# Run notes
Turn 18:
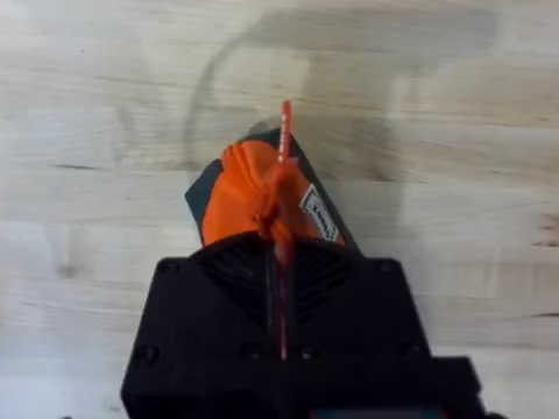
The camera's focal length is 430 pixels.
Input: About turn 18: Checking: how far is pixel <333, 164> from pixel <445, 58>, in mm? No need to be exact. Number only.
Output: 107
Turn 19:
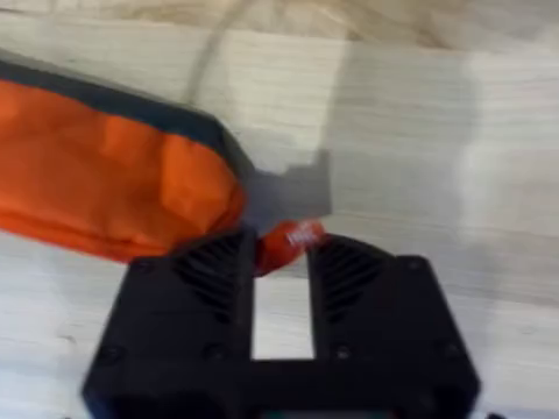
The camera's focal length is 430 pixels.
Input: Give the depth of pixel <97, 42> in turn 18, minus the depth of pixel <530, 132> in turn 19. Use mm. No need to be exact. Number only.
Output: 72
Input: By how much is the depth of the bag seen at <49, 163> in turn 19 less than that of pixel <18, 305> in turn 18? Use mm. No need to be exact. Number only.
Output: 159
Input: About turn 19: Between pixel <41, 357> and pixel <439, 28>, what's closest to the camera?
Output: pixel <439, 28>
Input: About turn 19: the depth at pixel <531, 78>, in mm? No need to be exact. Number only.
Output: 210
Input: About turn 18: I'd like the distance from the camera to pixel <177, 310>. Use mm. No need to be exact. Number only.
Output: 144
